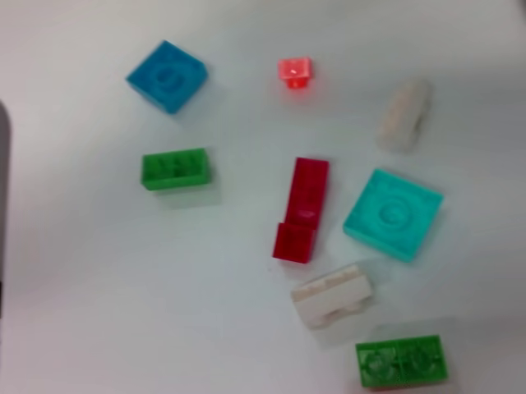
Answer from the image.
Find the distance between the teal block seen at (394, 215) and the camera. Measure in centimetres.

roughly 21.4 centimetres

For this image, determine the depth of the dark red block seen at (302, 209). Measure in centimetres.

roughly 22.4 centimetres

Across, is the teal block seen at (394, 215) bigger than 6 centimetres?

no

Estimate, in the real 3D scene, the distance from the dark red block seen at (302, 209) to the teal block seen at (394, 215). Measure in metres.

roughly 0.040 metres

